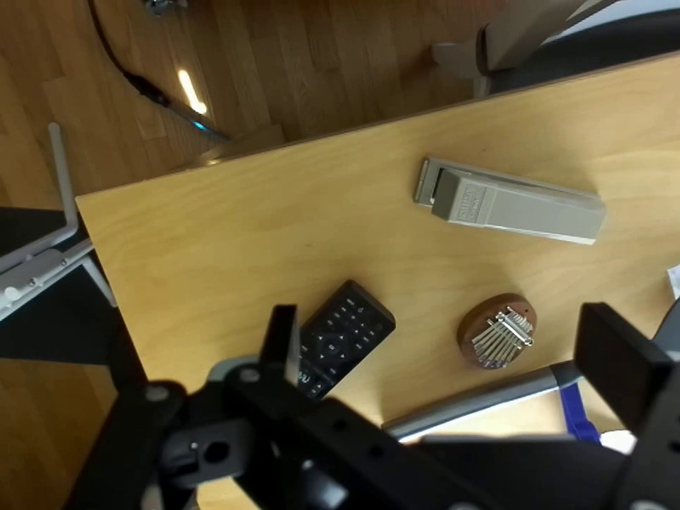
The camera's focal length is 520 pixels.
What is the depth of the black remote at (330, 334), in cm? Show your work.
Real size ≈ 5.6 cm
Edges: (311, 316), (359, 363)
Size in pixels = √((359 - 311)² + (363 - 316)²) = 67 px
Distance = focal length × real size / size in pixels = 520 × 5.6 / 67 = 43.5 cm
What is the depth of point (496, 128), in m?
0.394
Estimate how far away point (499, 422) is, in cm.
48.1
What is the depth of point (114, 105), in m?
1.119
